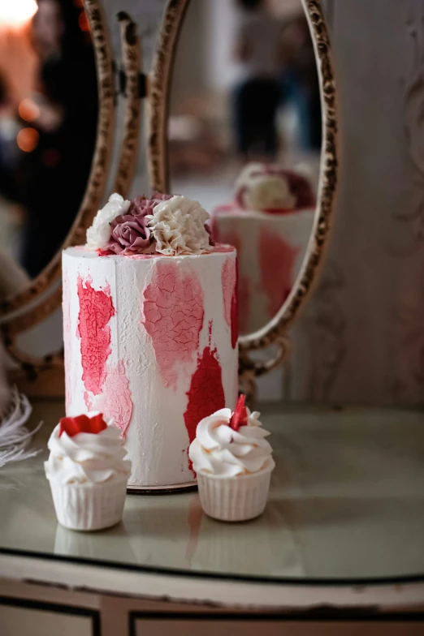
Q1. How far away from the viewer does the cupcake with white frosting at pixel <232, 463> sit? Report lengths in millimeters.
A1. Estimated at 854 mm.

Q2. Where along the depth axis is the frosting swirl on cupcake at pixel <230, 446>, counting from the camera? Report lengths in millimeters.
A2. Estimated at 856 mm.

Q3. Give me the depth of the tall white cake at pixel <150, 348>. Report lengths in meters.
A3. About 0.897 m.

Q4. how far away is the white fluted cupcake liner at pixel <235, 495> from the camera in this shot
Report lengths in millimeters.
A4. Looks like 862 mm.

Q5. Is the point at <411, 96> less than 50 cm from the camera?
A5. no

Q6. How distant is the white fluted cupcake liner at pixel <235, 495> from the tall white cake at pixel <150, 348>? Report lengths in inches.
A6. Somewhere around 5.8 in.

